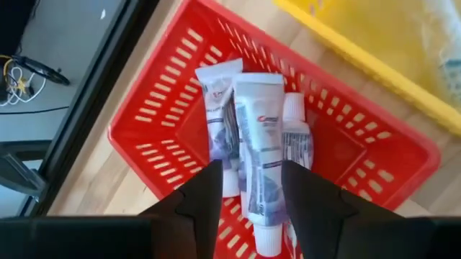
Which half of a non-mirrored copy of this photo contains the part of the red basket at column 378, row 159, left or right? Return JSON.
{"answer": "right"}
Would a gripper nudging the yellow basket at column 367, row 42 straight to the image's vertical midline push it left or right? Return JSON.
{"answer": "left"}
